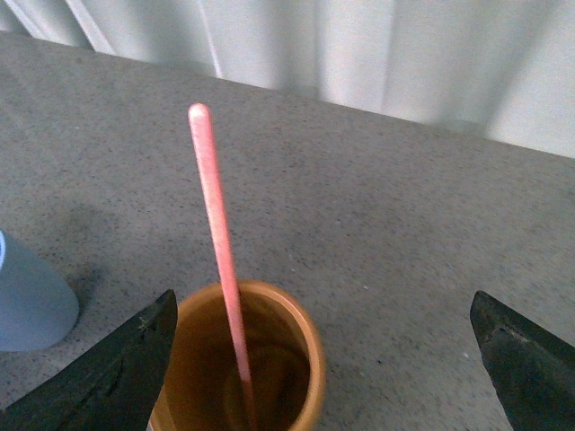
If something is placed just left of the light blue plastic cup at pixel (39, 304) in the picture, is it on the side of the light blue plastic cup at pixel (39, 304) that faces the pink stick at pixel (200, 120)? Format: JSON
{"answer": "no"}
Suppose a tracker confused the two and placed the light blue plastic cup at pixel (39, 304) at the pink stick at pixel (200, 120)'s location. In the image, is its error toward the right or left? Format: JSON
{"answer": "right"}
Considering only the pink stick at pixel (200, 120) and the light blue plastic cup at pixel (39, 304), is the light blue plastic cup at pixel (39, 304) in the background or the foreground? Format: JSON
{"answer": "the background"}
